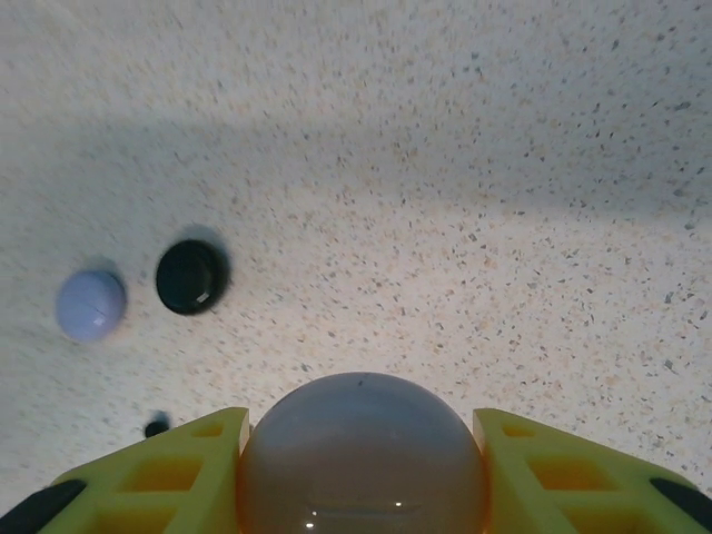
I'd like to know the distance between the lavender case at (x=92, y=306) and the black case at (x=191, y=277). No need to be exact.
80 mm
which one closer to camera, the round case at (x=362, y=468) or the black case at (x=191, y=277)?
the round case
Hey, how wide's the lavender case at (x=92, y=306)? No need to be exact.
47 mm
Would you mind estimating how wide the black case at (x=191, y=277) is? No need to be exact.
47 mm
